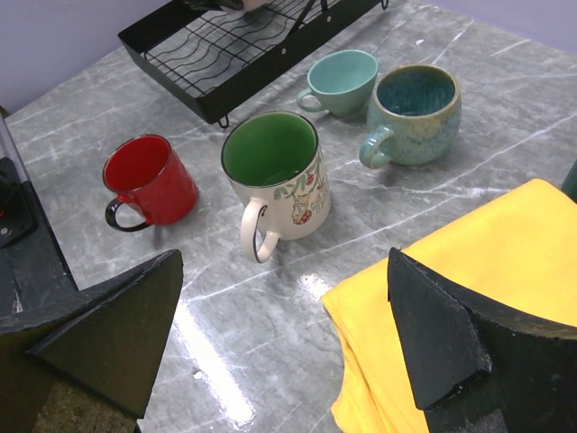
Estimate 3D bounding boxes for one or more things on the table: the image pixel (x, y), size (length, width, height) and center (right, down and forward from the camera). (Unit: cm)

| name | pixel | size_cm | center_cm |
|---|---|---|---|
| white mug | [273, 162] | [14.0, 10.1, 10.9] | [-0.5, -2.5, 38.9] |
| blue ceramic mug | [414, 112] | [12.9, 9.7, 8.6] | [14.4, -10.3, 41.3] |
| red mug | [145, 174] | [10.7, 8.9, 8.6] | [-18.0, -3.5, 45.5] |

